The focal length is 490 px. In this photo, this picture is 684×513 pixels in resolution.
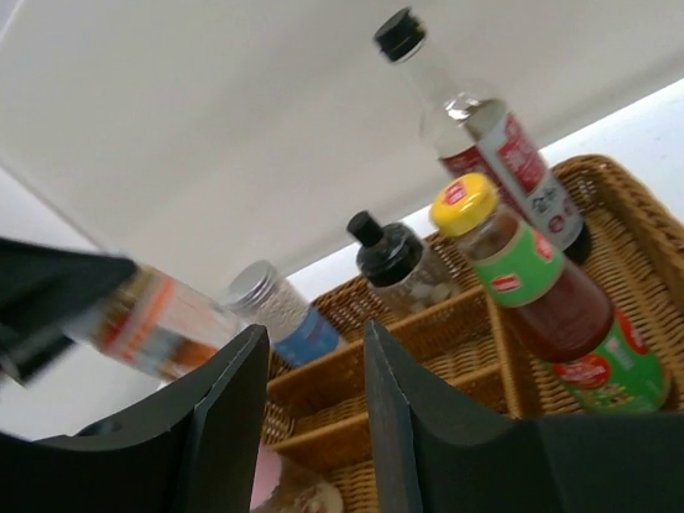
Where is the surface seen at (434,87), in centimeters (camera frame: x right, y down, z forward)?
(6.6, -12.1, 35.1)

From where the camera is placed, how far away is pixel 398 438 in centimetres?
7.4

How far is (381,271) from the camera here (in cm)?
41.9

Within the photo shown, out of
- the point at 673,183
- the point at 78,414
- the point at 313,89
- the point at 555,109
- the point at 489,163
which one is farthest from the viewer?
the point at 78,414

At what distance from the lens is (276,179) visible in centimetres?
75.2

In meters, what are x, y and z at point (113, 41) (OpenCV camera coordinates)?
(-0.312, -0.294, 0.660)

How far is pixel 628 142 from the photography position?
1.632ft

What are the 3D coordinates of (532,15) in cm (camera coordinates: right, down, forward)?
(20.7, -26.2, 53.6)

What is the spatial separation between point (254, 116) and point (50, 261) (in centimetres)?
47.8

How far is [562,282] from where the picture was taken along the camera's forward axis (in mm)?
242

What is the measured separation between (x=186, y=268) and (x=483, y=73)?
63.4cm

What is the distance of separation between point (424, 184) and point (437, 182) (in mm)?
18

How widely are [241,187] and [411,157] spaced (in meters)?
0.274

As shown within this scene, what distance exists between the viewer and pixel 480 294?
0.401 meters

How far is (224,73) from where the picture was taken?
0.654 meters

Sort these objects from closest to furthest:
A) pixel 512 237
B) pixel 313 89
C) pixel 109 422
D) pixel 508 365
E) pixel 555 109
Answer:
pixel 109 422 < pixel 512 237 < pixel 508 365 < pixel 555 109 < pixel 313 89

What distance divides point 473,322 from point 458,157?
14.4 cm

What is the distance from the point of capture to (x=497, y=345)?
13.29 inches

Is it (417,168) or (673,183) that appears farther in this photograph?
(417,168)

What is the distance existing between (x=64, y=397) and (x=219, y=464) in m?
0.865

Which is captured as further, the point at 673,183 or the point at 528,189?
the point at 673,183

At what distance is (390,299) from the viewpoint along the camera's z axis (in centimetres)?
43.8

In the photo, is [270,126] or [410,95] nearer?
[410,95]
